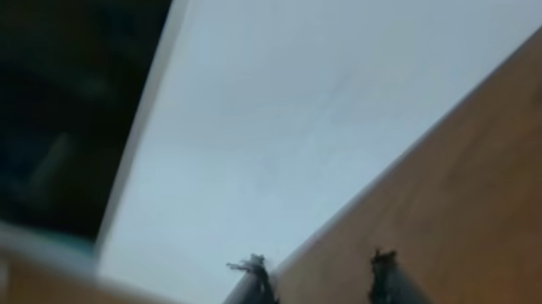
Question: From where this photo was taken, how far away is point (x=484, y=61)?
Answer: Roughly 0.511 meters.

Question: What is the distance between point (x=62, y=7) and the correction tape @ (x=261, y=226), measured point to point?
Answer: Not in this picture.

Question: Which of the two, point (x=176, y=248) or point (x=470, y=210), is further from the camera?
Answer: Point (x=176, y=248).

